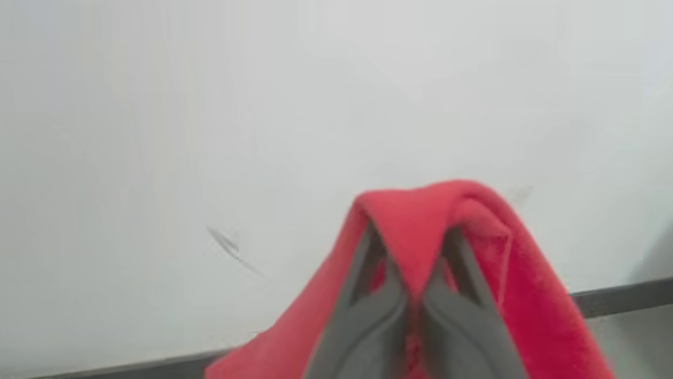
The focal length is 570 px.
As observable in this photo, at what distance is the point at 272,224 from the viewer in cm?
50.1

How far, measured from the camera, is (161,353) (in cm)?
57.7

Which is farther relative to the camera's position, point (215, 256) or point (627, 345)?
point (627, 345)

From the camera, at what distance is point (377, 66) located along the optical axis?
1.382ft

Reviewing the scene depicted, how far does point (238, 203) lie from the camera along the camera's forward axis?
1.584 ft

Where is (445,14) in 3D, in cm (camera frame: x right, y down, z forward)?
(8.0, -12.9, 40.2)

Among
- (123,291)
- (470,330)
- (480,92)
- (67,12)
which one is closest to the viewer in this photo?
(470,330)

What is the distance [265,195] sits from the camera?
18.94 inches

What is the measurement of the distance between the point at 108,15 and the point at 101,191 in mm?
141

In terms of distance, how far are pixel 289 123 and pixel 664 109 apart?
344 millimetres

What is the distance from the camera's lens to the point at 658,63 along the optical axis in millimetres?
453

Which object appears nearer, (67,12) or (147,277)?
(67,12)

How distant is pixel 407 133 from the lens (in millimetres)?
464

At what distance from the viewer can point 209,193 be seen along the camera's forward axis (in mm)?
471

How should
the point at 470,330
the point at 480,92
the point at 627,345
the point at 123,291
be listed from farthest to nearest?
the point at 627,345
the point at 123,291
the point at 480,92
the point at 470,330

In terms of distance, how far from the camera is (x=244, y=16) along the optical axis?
1.263ft

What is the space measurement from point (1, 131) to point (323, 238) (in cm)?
25.5

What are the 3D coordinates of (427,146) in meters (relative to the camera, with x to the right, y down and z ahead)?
(0.079, -0.036, 0.476)

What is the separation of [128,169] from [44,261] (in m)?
0.11

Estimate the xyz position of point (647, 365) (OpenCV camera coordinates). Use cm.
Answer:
(35.8, 20.6, 62.0)

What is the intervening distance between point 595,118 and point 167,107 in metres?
0.36

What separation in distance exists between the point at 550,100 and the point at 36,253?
1.424ft
